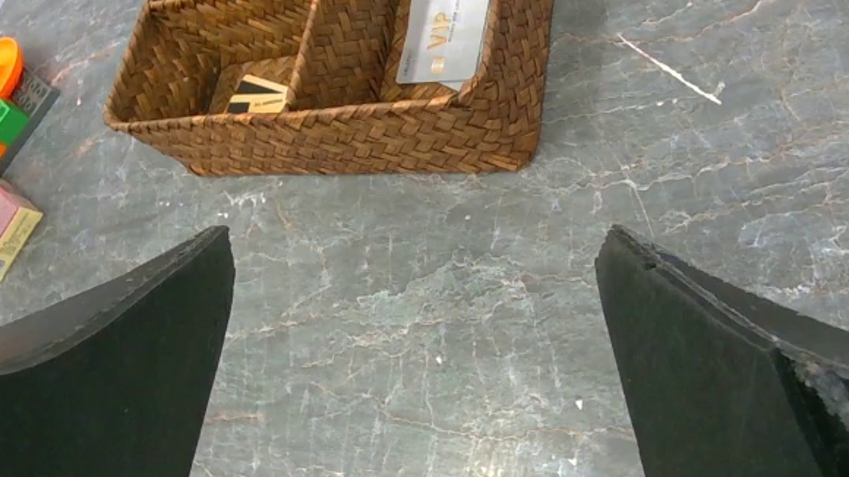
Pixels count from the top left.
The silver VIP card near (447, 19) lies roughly 27.0 cm from the fingertips.
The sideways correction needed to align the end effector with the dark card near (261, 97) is 11.2 cm to the left.
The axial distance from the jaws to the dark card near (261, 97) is 23.9 cm.
